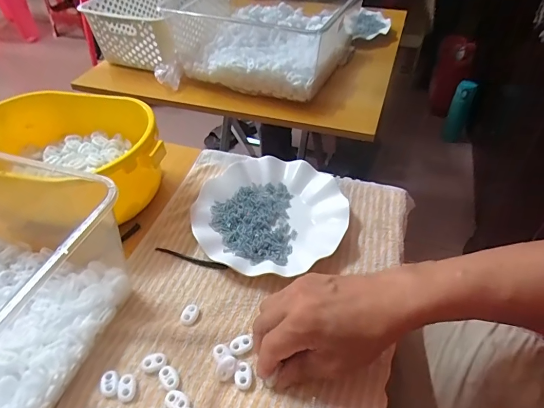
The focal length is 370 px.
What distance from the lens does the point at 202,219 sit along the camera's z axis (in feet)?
1.45

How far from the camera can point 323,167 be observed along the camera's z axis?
1433mm

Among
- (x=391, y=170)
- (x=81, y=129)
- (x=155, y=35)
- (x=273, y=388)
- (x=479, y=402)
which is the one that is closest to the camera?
(x=273, y=388)

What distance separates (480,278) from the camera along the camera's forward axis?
302 mm

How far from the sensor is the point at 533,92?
1262 millimetres

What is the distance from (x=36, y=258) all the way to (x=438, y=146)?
1.40m

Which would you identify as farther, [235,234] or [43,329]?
[235,234]

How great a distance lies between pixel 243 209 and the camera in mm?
459

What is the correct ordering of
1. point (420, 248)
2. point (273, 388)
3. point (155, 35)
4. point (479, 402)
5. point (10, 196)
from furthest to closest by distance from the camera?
point (420, 248) > point (155, 35) > point (10, 196) > point (479, 402) > point (273, 388)

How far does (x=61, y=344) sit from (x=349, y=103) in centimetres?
57.9

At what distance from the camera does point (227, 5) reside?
32.70 inches

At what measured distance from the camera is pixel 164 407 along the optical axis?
1.034ft

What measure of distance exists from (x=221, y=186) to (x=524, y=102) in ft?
4.21

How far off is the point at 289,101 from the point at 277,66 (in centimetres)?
6.6

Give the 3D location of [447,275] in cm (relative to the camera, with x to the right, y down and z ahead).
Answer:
(14.3, 5.8, 30.4)

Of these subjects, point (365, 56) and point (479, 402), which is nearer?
point (479, 402)

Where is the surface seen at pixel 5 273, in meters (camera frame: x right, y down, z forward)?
(-0.282, 0.073, 0.395)

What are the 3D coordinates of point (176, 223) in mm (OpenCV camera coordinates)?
(-120, 24, 471)

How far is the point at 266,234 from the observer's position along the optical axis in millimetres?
428

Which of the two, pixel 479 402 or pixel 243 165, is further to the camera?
pixel 243 165

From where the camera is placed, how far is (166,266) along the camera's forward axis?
0.42 meters

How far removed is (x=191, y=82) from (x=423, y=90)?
1.18 metres

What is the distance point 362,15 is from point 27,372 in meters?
0.94
